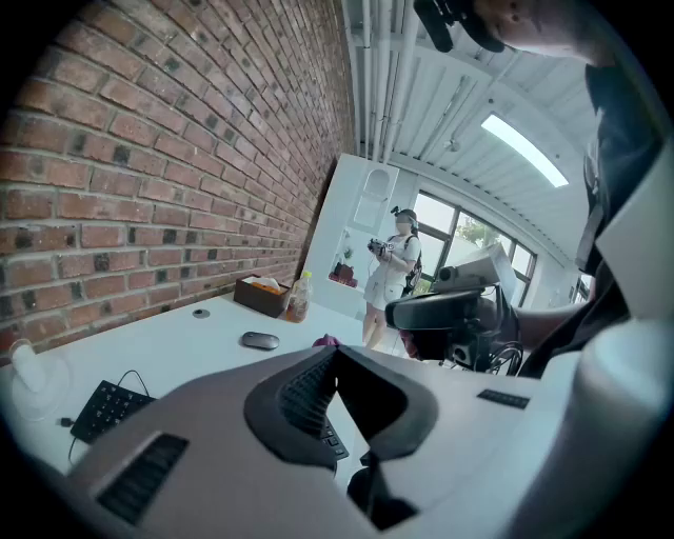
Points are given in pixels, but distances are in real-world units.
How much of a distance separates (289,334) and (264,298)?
0.17 metres

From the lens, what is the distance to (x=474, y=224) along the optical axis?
2.69 m

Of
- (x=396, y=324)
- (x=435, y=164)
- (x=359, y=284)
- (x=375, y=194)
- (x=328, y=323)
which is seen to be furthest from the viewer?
(x=435, y=164)

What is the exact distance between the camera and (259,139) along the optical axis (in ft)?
1.64

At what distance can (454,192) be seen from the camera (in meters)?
2.35

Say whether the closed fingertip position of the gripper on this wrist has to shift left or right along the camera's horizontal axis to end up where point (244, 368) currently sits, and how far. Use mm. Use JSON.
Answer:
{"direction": "left", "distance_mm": 55}

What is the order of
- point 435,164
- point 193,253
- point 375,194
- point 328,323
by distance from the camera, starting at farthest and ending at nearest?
1. point 435,164
2. point 375,194
3. point 328,323
4. point 193,253

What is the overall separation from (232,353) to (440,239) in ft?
11.50

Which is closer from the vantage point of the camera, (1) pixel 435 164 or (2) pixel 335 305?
(2) pixel 335 305

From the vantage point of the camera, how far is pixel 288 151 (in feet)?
2.29

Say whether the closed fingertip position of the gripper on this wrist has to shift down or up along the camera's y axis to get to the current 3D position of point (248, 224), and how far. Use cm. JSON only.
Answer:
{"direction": "up", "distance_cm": 25.2}

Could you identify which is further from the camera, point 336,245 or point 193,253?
point 336,245

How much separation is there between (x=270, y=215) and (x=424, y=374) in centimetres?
89.8

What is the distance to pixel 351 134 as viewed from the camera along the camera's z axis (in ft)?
5.05

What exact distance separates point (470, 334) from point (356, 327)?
614 mm

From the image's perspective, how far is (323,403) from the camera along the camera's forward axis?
0.288 ft

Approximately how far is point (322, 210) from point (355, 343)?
1158 millimetres

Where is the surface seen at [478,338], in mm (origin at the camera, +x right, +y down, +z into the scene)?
(162, 80, 136)

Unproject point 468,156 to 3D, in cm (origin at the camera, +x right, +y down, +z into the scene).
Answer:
(189.8, -161.7, 160.8)

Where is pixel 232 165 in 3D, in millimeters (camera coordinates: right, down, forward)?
(-364, -362, 444)

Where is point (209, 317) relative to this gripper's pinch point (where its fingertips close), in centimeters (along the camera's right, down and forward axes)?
(-42.2, 10.7, 31.9)

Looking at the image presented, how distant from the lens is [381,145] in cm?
200.4

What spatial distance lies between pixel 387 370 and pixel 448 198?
11.751 feet

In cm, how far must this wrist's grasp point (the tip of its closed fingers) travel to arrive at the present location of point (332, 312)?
73.1

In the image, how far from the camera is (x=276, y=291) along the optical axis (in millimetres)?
614

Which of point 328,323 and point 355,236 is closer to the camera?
point 328,323

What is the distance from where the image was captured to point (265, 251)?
2.879 ft
